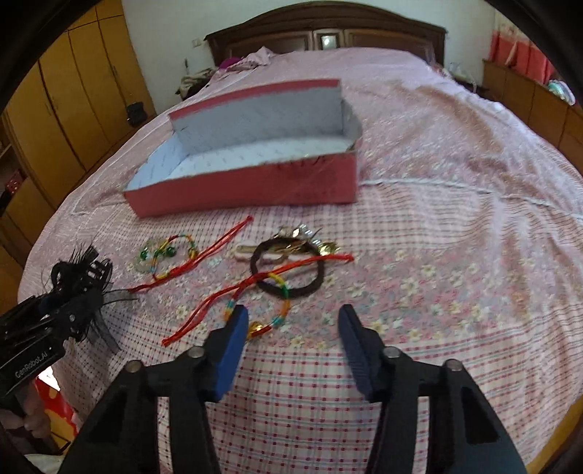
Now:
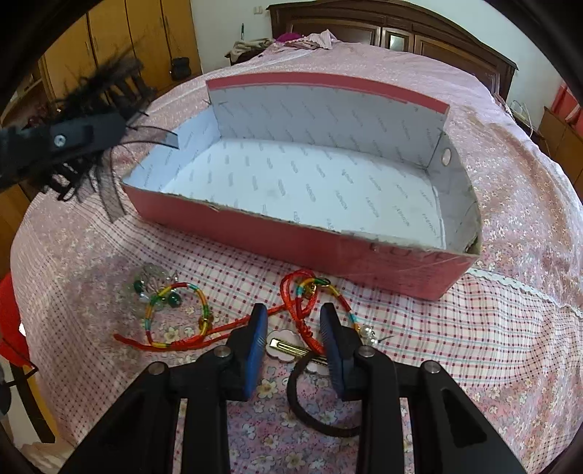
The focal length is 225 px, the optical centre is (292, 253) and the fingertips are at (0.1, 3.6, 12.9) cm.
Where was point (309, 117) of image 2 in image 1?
[247, 122]
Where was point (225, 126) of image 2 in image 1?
[188, 146]
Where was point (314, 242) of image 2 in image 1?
[249, 179]
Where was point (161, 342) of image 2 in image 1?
[163, 274]
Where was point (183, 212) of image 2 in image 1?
[170, 193]
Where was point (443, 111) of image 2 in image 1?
[336, 84]
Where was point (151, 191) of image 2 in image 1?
[145, 187]
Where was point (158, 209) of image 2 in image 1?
[151, 201]
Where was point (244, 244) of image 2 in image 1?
[212, 205]
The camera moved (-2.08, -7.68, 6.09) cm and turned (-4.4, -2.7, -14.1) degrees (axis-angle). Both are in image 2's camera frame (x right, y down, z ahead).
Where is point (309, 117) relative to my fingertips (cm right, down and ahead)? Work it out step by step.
Match in image 1: (247, 122)
Lens distortion: too large to triangulate
Estimated depth ≈ 21.3 cm
Right of the camera ≈ 1.9 cm
Down from the camera ≈ -14.8 cm
Offset = (right, down, depth) - fingertips = (1.9, -14.8, 21.3) - (0.1, 3.6, 12.9) = (1.8, -18.4, 8.4) cm
Would the fingertips close on that exact spot? no
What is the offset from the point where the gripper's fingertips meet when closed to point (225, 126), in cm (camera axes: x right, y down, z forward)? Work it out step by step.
Match in image 1: (188, 146)
Lens distortion: too large to triangulate
Estimated depth ≈ 25.3 cm
Right of the camera ≈ -8.9 cm
Down from the camera ≈ -16.7 cm
Offset = (right, down, depth) - fingertips = (-8.9, -16.7, 25.3) - (0.1, 3.6, 12.9) = (-9.0, -20.3, 12.4) cm
Would the fingertips close on that exact spot? no
